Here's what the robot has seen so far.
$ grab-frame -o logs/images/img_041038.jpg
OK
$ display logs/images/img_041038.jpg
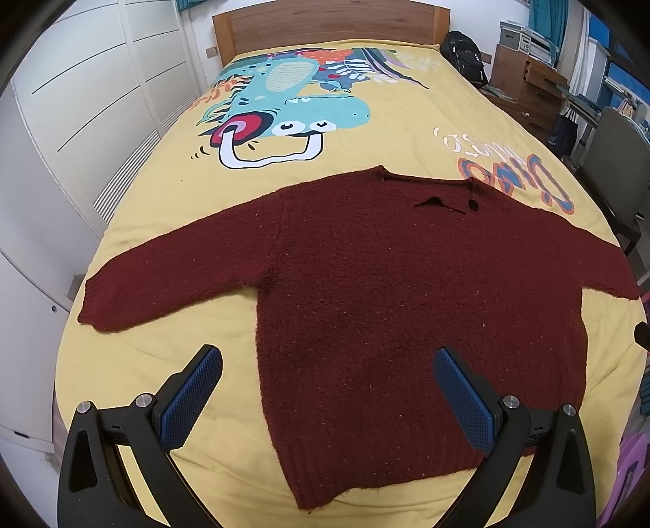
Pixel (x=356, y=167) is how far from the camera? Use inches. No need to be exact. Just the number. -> 17
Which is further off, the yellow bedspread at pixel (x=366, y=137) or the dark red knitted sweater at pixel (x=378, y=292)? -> yellow bedspread
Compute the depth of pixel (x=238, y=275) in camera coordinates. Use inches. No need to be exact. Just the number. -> 12
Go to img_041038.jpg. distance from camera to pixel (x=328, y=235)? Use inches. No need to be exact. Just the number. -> 13
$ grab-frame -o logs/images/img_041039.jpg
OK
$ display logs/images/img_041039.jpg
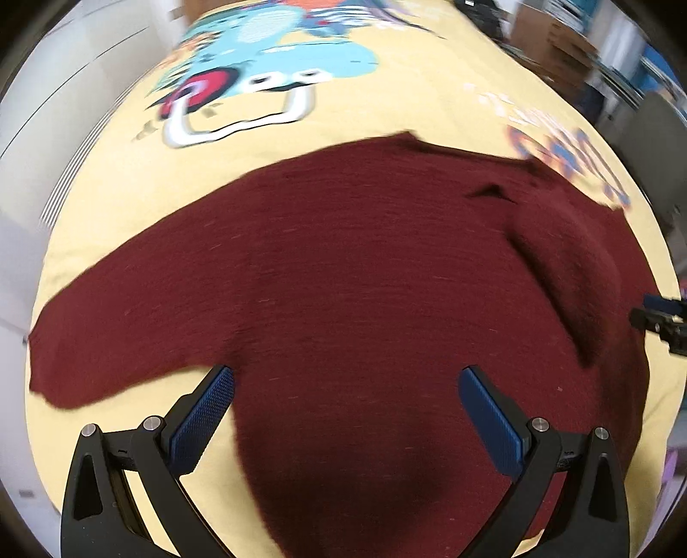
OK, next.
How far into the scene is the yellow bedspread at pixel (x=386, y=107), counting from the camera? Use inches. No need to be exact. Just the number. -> 12
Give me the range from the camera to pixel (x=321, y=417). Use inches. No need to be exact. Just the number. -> 7
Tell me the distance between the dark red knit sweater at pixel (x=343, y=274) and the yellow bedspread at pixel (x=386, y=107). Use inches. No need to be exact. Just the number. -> 10
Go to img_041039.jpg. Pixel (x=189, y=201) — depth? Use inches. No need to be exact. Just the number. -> 10
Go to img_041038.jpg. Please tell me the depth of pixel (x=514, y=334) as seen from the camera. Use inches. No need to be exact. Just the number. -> 10
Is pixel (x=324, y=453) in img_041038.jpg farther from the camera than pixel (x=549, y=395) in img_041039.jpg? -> Yes
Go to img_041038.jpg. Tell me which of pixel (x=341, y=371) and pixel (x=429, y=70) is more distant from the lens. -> pixel (x=429, y=70)
